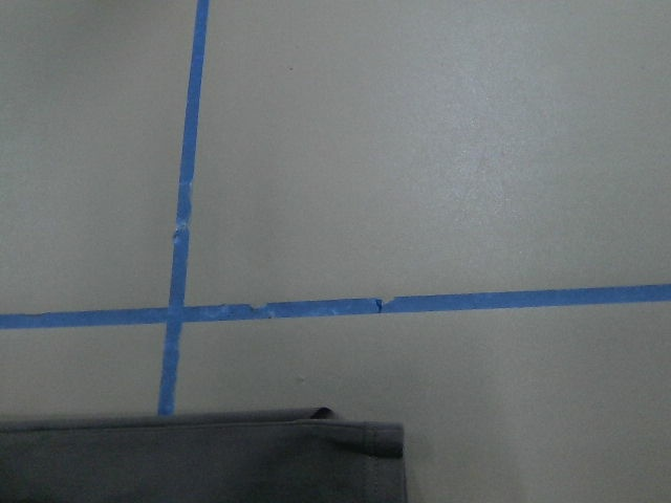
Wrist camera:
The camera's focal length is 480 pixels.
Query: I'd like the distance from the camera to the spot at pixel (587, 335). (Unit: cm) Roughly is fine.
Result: 28 cm
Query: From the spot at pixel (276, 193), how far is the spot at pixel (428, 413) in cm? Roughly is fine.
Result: 17 cm
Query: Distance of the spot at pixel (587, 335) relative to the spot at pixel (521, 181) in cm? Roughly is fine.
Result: 10 cm
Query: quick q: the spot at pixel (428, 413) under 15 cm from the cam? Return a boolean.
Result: false
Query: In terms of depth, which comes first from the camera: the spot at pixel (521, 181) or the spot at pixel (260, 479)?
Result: the spot at pixel (260, 479)
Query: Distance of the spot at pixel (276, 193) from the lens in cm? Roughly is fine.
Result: 33 cm
